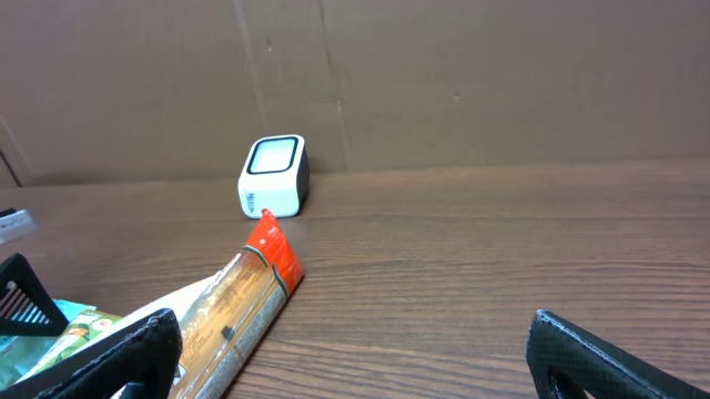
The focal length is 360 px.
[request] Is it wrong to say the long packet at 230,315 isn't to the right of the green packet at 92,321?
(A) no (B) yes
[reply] (B) yes
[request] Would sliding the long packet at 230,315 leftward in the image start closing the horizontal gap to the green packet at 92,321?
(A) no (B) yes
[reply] (B) yes
